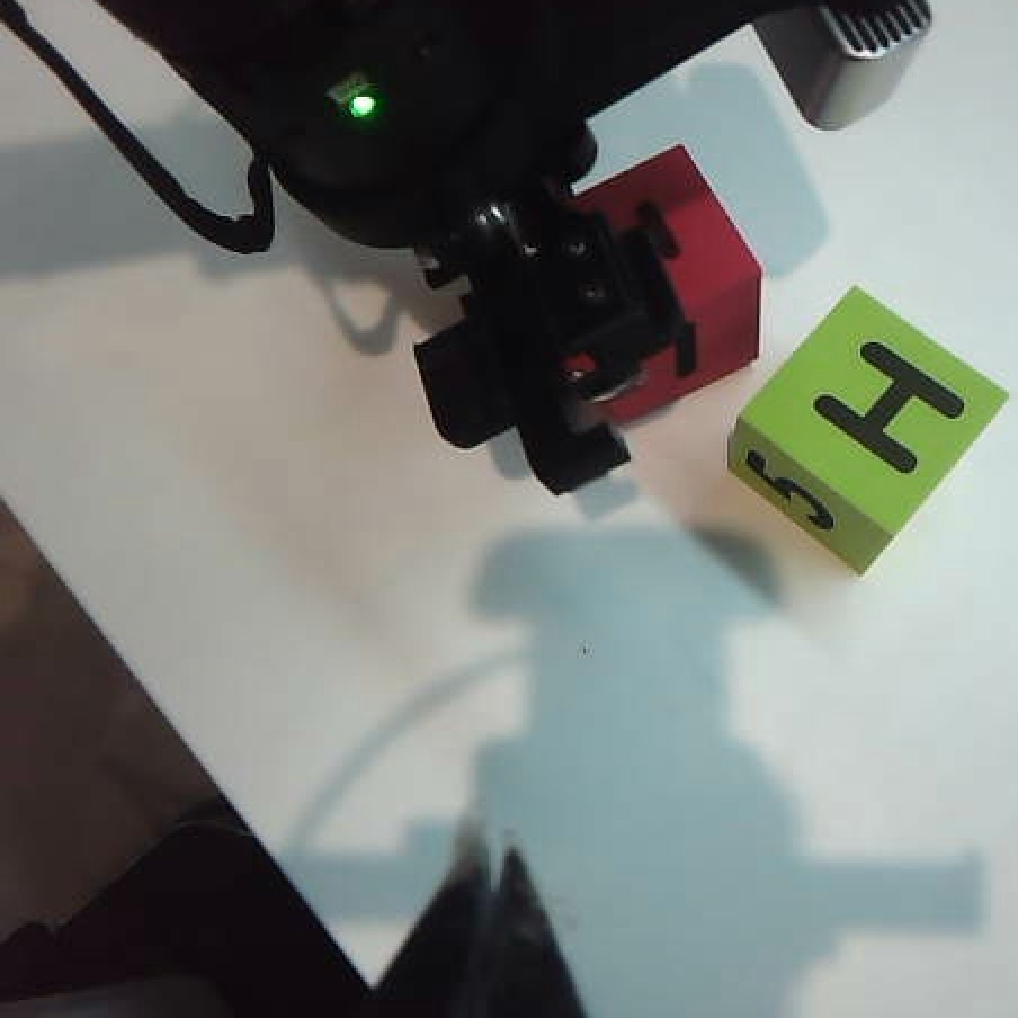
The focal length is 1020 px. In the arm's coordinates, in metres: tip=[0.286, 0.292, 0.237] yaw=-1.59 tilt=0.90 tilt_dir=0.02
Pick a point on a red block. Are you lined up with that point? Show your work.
Red block: pixel (715, 273)
Going straight down, the gripper lands at: (604, 856)
Gap right in the picture ≈ 0.032 m
Gap up in the picture ≈ 0.153 m
Picture right, in the arm's axes = (cos(yaw), sin(yaw)) = (cos(-1.59), sin(-1.59)) = (-0.019, -1.000)
Picture up, in the arm's axes = (-sin(yaw), cos(yaw)) = (1.000, -0.019)
Move = gap right · picture right + gap up · picture up = 0.032 · (-0.019, -1.000) + 0.153 · (1.000, -0.019) = (0.152, -0.035) m
Goal = tip + move = (0.286, 0.292) + (0.152, -0.035) = (0.438, 0.257) m
Length of the move = √(0.152² + (-0.035)²) = 0.156 m
Lined up (within 0.02 m)? 0.156 ≥ 0.02, so no
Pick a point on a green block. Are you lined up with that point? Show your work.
Green block: pixel (870, 411)
Going straight down, the gripper lands at: (604, 856)
Gap right in the picture ≈ 0.072 m
Gap up in the picture ≈ 0.112 m
Picture right, in the arm's axes = (cos(yaw), sin(yaw)) = (cos(-1.59), sin(-1.59)) = (-0.019, -1.000)
Picture up, in the arm's axes = (-sin(yaw), cos(yaw)) = (1.000, -0.019)
Move = gap right · picture right + gap up · picture up = 0.072 · (-0.019, -1.000) + 0.112 · (1.000, -0.019) = (0.111, -0.074) m
Goal = tip + move = (0.286, 0.292) + (0.111, -0.074) = (0.397, 0.218) m
Length of the move = √(0.111² + (-0.074)²) = 0.133 m
Lined up (within 0.02 m)? 0.133 ≥ 0.02, so no
